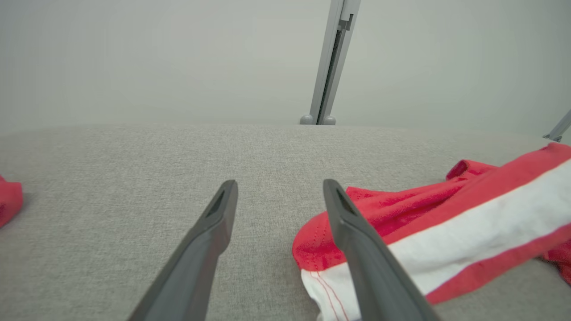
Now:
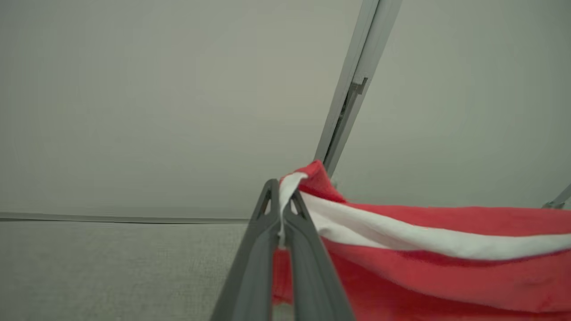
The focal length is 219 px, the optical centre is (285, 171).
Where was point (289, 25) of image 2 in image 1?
out of view
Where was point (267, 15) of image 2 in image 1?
out of view
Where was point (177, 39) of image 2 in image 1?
out of view
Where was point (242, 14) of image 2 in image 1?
out of view
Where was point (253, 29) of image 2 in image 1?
out of view
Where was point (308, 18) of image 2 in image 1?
out of view
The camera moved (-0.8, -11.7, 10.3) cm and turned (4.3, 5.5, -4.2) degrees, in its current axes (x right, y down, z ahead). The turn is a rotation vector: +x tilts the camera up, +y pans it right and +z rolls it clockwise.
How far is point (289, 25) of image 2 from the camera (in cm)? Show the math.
Same point in image 1: out of view, so can't triangulate
Depth by eye ≈ 30.8 cm
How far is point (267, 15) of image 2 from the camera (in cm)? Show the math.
Same point in image 1: out of view, so can't triangulate
Depth by eye ≈ 29.5 cm
